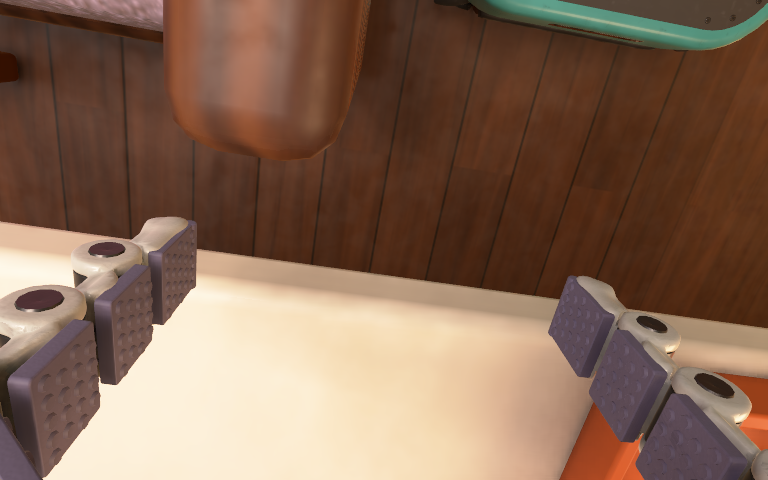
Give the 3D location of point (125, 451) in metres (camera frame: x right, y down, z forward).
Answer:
(-0.130, 0.107, 0.235)

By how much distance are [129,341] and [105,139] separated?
97.5 centimetres

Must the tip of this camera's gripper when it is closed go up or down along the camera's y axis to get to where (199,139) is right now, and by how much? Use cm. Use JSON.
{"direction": "up", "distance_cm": 6.2}

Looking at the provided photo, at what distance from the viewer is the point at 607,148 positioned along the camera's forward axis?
0.954m

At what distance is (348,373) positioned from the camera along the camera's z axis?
220 millimetres

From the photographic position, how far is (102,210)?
0.976m

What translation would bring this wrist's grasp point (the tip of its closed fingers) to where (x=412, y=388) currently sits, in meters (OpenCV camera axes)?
(0.014, 0.059, 0.075)

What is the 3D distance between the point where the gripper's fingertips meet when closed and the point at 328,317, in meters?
0.067

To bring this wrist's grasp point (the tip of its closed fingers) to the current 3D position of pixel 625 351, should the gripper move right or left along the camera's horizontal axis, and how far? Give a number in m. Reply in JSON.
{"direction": "right", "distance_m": 0.060}

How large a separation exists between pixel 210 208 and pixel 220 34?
0.839m

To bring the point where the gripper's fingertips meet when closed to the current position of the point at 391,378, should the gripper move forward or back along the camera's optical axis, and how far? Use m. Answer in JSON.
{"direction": "forward", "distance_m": 0.072}

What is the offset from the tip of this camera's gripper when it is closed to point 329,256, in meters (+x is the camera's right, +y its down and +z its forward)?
(-0.121, 0.024, 0.884)

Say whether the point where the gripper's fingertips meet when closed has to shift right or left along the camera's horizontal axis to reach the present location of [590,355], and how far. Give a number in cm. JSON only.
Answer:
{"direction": "right", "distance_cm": 5.9}

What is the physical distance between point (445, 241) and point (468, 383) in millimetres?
811

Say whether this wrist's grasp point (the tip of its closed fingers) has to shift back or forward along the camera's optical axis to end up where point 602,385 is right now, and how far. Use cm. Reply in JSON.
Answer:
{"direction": "back", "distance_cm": 2.4}

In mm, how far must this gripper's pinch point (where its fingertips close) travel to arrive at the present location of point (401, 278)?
88

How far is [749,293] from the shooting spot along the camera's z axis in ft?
3.612

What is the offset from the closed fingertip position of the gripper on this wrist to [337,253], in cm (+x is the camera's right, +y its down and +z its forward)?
(-10.3, 1.7, 88.1)

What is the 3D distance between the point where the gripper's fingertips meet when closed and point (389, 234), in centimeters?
86.7

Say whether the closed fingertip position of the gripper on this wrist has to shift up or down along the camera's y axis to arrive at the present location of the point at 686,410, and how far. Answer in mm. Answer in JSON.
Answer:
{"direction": "down", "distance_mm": 23}
